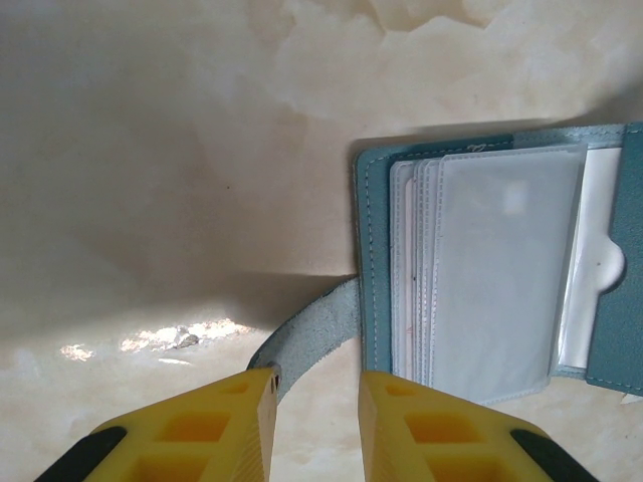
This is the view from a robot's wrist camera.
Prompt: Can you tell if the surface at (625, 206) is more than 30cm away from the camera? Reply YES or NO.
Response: NO

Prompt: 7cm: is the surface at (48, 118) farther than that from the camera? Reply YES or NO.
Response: YES

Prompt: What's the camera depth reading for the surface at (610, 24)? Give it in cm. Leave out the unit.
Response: 13.5

